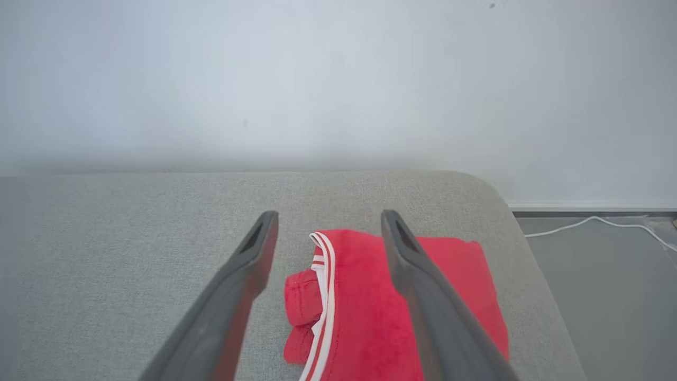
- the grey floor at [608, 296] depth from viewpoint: 59.8 cm.
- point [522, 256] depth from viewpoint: 34.2 cm.
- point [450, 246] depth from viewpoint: 26.5 cm.
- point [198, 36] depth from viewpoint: 35.8 cm.
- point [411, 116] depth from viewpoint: 46.4 cm.
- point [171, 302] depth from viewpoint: 27.9 cm.
